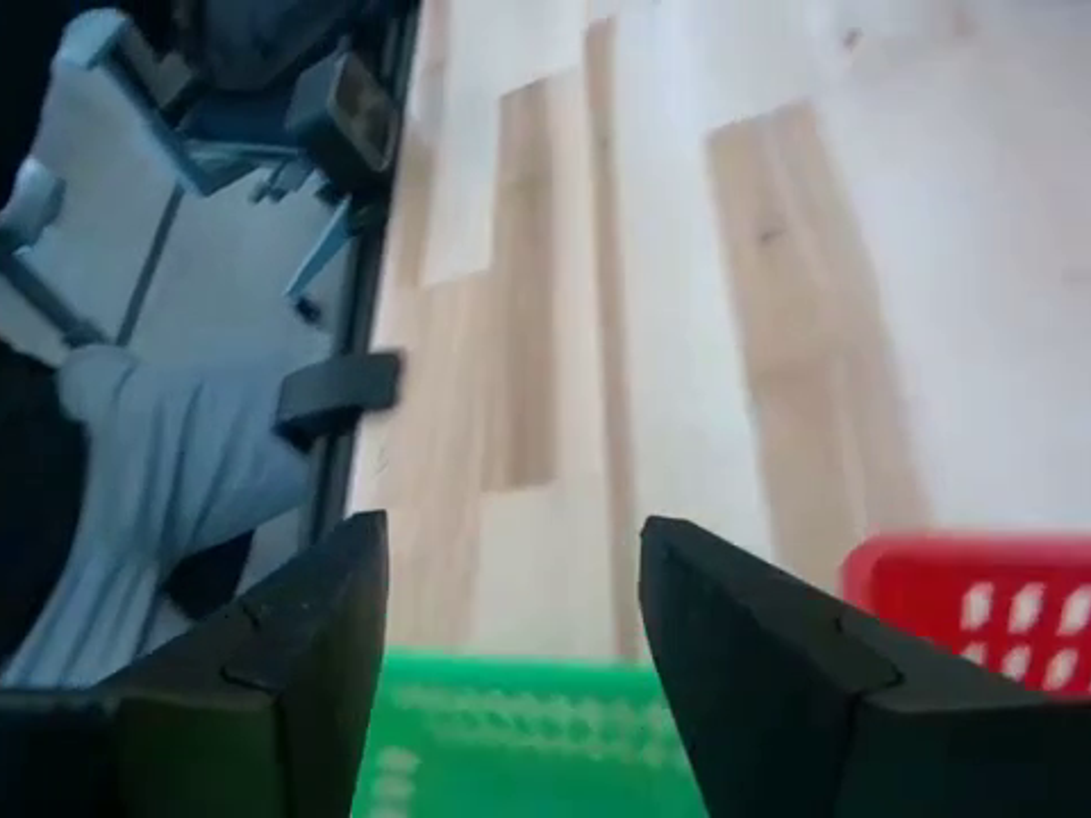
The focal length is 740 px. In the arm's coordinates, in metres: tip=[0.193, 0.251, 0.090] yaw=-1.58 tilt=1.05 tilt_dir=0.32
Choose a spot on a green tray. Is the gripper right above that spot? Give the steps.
Green tray: pixel (451, 735)
Spot straight below the gripper: (688, 693)
Error right in the picture ≈ -0.050 m
Error up in the picture ≈ -0.011 m
Picture right, in the arm's axes = (cos(yaw), sin(yaw)) = (cos(-1.58), sin(-1.58)) = (-0.009, -1.000)
Picture up, in the arm's axes = (-sin(yaw), cos(yaw)) = (1.000, -0.009)
Move = error right × picture right + error up × picture up = -0.050 × (-0.009, -1.000) + (-0.011) × (1.000, -0.009) = (-0.011, 0.050) m
Target = tip + move = (0.193, 0.251) + (-0.011, 0.050) = (0.182, 0.301) m
Length of the move = √((-0.011)² + 0.050²) = 0.051 m
Lined up (within 0.02 m)? 0.051 ≥ 0.02, so no
